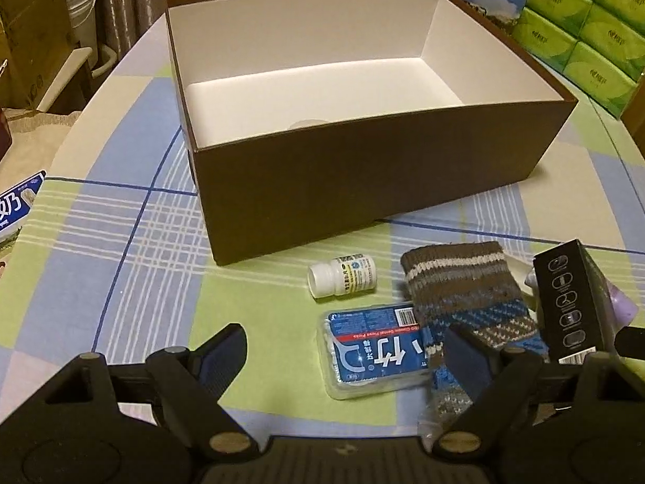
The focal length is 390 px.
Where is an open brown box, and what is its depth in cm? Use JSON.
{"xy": [356, 195], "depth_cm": 29.0}
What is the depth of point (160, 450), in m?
0.053
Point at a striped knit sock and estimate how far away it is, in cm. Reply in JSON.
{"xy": [466, 301], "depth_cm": 24.6}
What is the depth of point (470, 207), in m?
0.367
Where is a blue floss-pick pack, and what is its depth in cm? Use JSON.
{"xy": [374, 356], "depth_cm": 23.7}
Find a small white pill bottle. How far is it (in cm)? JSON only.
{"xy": [342, 273], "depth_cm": 27.6}
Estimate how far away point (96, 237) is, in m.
0.282
